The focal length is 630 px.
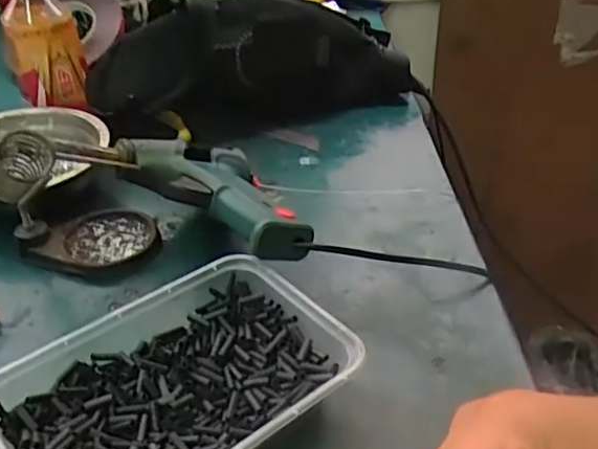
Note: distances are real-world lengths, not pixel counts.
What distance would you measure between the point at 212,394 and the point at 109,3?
1.634ft

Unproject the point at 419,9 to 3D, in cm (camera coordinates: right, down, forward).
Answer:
(14.9, -26.4, 79.3)

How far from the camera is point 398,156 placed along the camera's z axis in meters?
0.525

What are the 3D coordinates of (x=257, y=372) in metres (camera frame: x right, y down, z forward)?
(-0.022, 0.078, 0.328)

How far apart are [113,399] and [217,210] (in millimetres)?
141

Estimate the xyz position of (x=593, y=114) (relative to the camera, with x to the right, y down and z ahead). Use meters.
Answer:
(0.393, -0.146, 0.848)

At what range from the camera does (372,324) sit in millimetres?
373

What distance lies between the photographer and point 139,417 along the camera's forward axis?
30.3 cm

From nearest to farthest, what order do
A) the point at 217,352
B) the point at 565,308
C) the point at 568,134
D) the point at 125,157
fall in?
the point at 217,352 → the point at 125,157 → the point at 568,134 → the point at 565,308

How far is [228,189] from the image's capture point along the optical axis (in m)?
0.399

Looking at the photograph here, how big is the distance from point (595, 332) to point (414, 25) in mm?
607

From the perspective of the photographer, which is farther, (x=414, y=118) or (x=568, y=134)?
(x=568, y=134)

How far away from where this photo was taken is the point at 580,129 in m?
0.857

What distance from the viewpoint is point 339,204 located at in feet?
1.528

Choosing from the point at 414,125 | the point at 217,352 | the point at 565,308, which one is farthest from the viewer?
the point at 565,308

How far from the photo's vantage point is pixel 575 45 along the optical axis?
813 millimetres

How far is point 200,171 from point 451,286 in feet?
0.589

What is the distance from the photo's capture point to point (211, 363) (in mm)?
332

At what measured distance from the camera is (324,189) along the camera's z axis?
47.6cm

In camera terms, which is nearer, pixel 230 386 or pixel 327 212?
pixel 230 386

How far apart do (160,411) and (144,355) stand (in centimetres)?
3.8

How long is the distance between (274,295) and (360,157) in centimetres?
20.5

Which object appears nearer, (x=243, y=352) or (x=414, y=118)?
(x=243, y=352)
